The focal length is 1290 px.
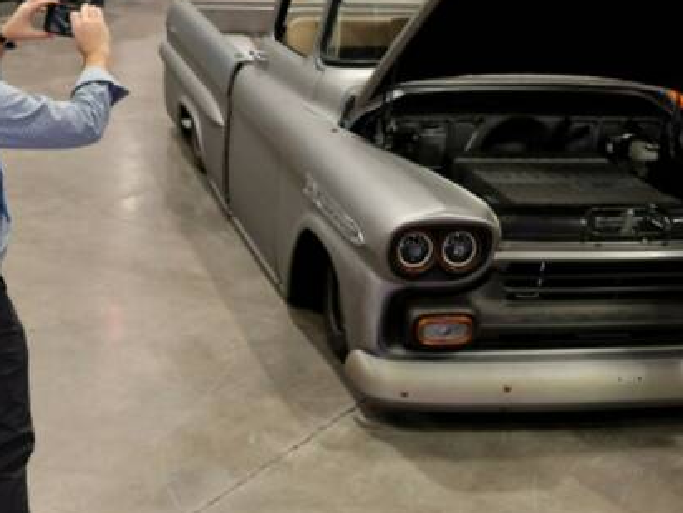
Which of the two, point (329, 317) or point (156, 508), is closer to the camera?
point (156, 508)

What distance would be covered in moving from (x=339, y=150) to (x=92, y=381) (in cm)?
123

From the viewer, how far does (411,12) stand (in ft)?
18.9

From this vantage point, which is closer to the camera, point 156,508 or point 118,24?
point 156,508

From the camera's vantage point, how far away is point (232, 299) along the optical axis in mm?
5539

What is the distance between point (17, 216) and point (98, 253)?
0.70 metres

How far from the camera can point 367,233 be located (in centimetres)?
418

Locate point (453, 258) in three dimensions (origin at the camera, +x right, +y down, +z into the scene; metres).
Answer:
(0.35, 0.01, 4.15)

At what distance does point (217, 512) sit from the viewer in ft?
12.6

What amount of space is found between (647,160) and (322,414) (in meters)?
1.67

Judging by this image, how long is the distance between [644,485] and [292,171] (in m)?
1.74

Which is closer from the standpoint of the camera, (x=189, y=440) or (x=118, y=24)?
(x=189, y=440)

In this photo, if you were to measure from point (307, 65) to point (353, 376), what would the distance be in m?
1.66

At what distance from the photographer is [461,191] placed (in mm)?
4307

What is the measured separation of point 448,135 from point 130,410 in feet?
5.40

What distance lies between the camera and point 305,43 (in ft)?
18.7

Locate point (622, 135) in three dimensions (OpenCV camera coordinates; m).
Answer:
(1.11, -0.48, 5.28)

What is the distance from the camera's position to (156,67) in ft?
33.6

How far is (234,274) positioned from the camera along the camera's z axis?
19.2ft

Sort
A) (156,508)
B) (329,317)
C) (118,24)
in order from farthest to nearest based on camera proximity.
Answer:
(118,24) > (329,317) > (156,508)

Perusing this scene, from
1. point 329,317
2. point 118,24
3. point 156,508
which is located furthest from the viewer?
point 118,24

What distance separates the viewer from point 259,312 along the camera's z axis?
17.8ft

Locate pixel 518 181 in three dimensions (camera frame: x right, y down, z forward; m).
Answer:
(0.64, -0.27, 4.83)
